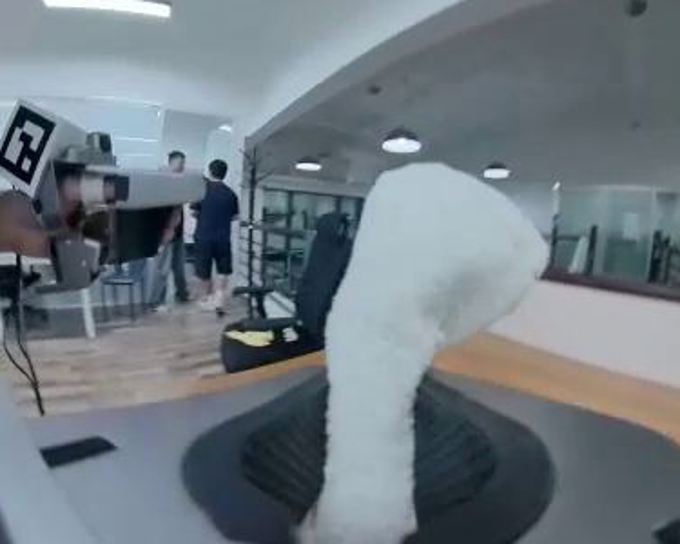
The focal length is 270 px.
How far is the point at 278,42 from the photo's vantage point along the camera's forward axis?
2.509 m

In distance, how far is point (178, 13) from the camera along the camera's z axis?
224.8cm

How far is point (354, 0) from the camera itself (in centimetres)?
139.7

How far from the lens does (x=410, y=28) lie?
107.3 centimetres

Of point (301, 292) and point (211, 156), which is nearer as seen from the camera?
point (301, 292)

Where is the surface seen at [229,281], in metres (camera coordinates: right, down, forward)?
(-1.504, 0.158, 3.694)

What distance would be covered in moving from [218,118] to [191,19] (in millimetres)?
1358

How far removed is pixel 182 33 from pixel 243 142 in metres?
1.639

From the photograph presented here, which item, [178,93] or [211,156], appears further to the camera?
[211,156]

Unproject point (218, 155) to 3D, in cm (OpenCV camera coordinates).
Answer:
(-167.3, -151.4, 336.6)

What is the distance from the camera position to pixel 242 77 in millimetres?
2981

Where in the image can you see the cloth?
(405, 309)

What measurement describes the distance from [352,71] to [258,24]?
93.47 inches

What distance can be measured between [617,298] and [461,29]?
1.424 metres

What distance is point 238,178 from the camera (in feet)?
11.123

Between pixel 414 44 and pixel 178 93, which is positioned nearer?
pixel 414 44

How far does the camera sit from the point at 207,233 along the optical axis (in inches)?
130.28

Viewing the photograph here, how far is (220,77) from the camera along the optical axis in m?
2.866
